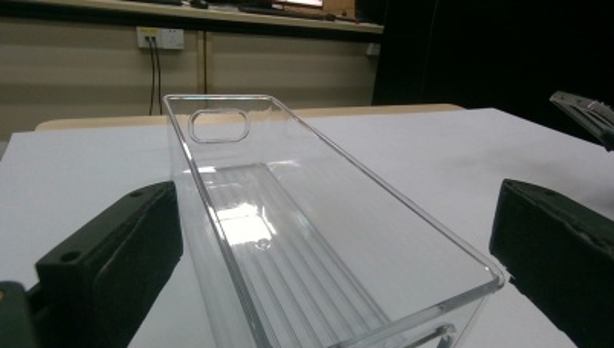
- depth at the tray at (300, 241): 0.24 m
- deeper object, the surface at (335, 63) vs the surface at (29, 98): the surface at (335, 63)
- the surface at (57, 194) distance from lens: 0.26 m
